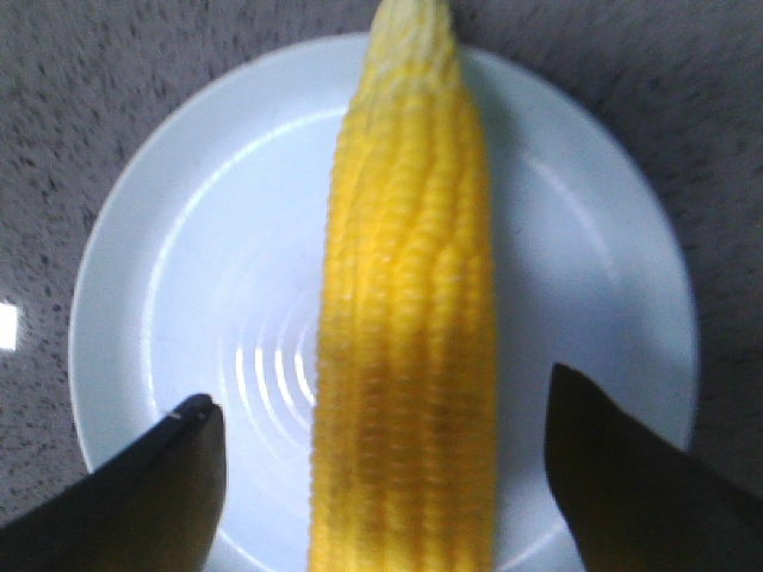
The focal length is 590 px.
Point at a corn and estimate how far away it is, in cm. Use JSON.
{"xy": [403, 447], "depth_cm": 13.2}
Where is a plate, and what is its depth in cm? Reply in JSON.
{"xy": [197, 297], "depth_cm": 19.5}
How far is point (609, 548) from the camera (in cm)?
9.2
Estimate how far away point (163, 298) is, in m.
0.197
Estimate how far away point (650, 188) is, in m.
0.171
